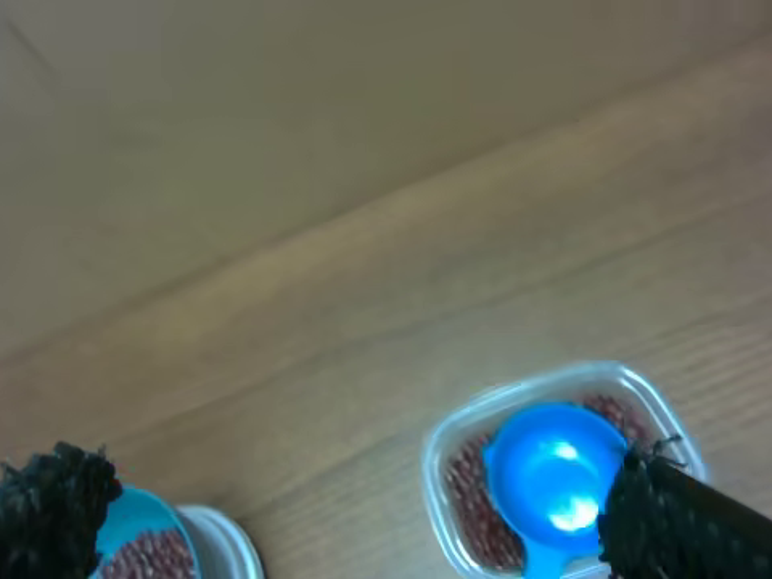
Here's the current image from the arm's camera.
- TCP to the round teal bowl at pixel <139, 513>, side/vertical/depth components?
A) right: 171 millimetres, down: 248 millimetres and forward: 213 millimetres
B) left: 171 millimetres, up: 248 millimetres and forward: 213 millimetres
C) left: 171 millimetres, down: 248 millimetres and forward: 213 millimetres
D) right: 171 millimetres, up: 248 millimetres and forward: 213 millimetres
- C
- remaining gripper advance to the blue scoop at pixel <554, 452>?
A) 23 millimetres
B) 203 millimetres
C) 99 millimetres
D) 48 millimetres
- B
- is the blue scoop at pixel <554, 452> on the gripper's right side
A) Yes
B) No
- A
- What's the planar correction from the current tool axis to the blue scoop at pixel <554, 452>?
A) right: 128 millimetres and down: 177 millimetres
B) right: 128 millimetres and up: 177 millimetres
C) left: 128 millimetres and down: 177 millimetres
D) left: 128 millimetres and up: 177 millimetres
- A
